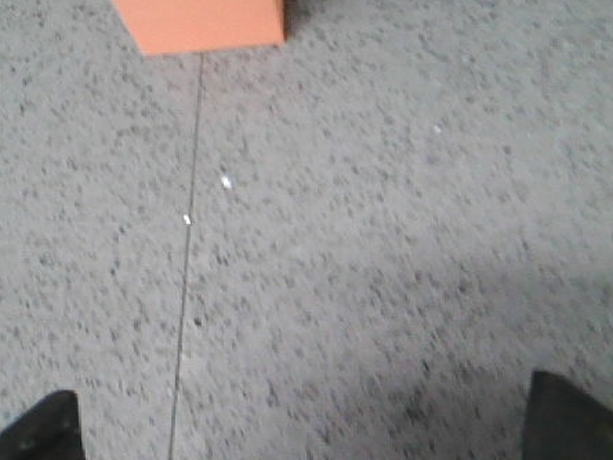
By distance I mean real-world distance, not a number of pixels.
The Euclidean distance from point x=602, y=82 to point x=555, y=234 measures 64 millimetres.
From where the picture was taken, point x=351, y=227 is about 254 millimetres away.
Seen from the camera, point x=253, y=171 lies at a depth of 266 millimetres.
